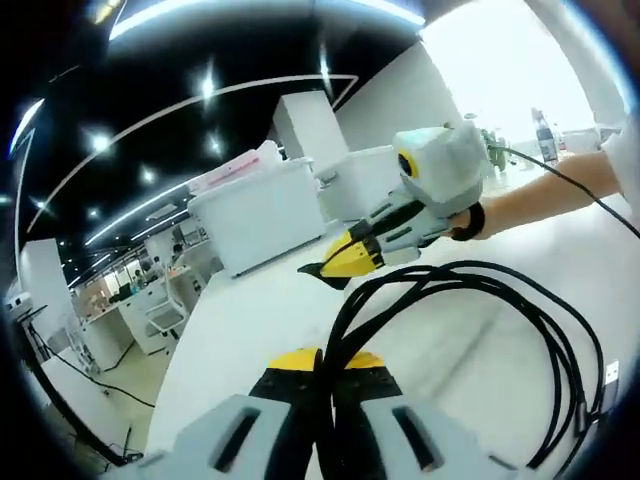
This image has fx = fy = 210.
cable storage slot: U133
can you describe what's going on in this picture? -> a gripper with yellow tips is holding a looped black cable over a white table, while someone's arm holds a second similar gripper nearby. white boxes sit on the table. behind it there's an office with desks, a chair and a dark ceiling with bright lights.
Quick one: the white desktop near 250,340 or the white lidded storage box near 260,215, which is farther out from the camera? -> Seen from the camera, of the white lidded storage box near 260,215 and the white desktop near 250,340 the further one is the white lidded storage box.
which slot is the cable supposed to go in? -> U133
How far is point 205,84 from where the picture was taken? -> The camera sees point 205,84 at a depth of 176 centimetres.
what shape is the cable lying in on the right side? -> curved loops
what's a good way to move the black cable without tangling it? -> keep it coiled and lift the loops together
